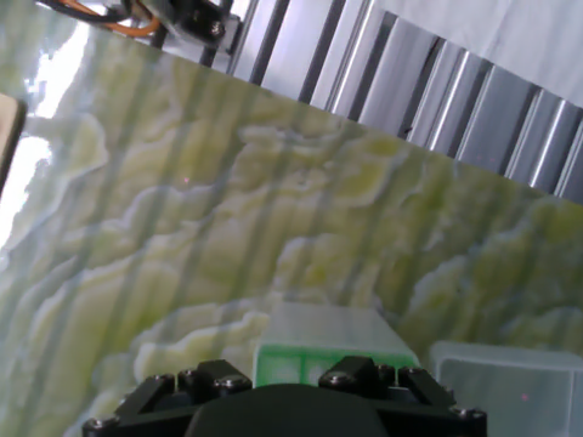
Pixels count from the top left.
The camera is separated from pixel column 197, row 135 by 416 millimeters.
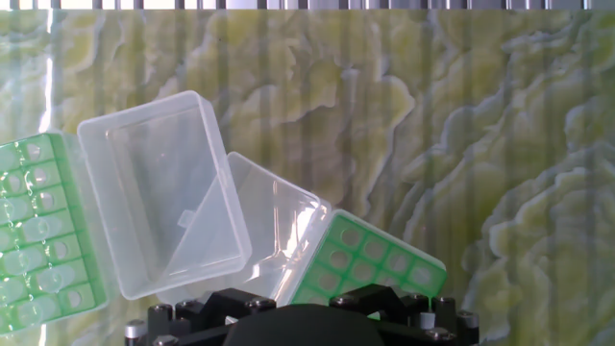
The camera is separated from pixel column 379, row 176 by 427 millimeters.
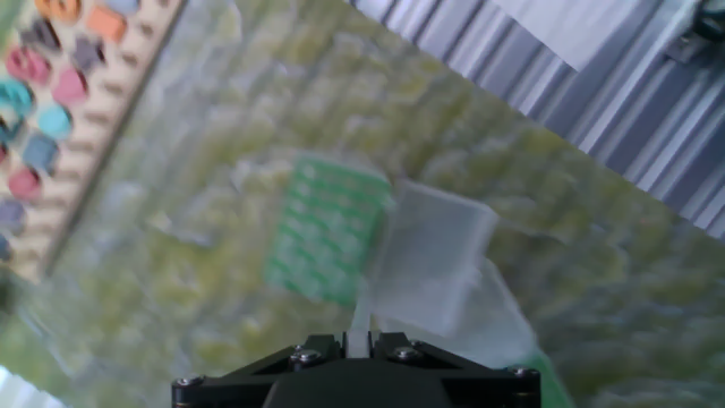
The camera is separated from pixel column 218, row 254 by 597 millimeters.
